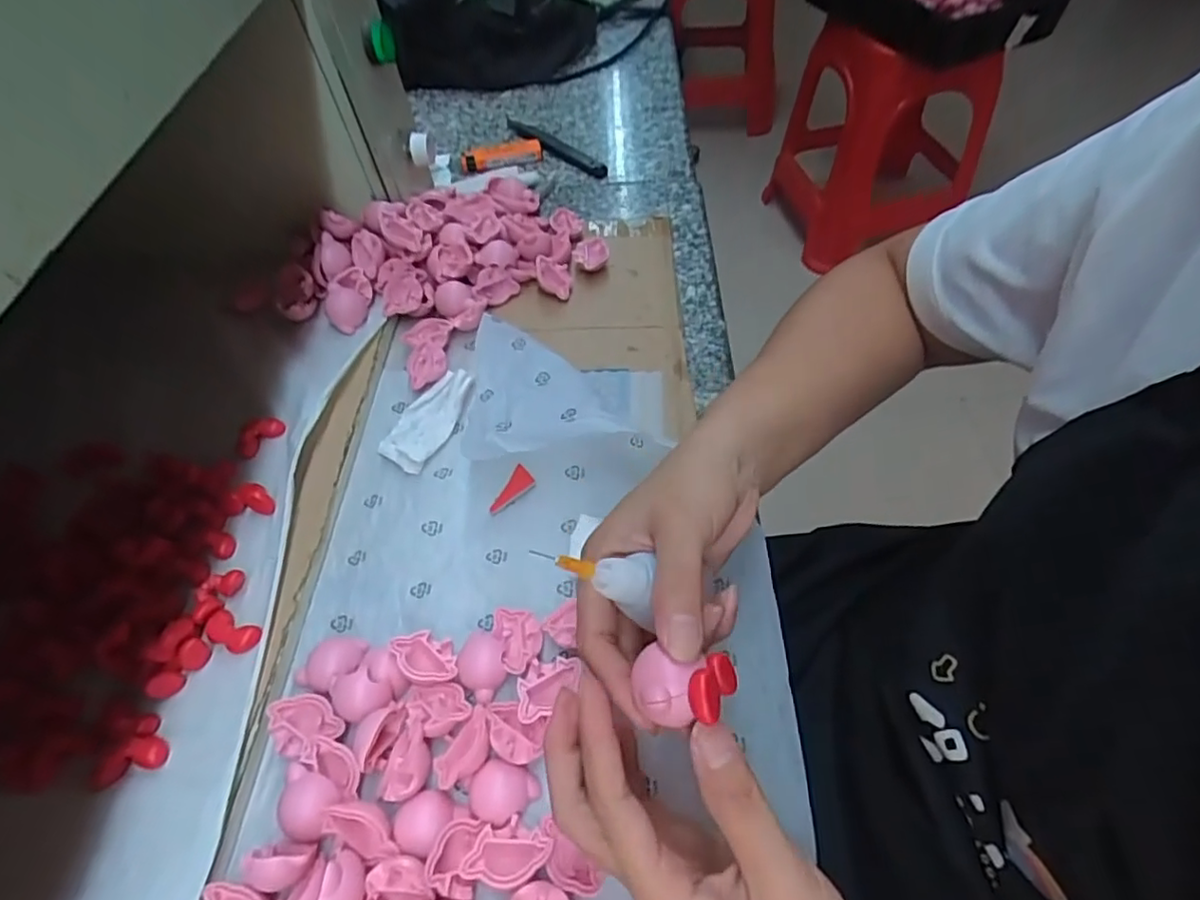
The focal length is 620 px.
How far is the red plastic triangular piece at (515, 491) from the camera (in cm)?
37.6
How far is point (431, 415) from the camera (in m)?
0.40
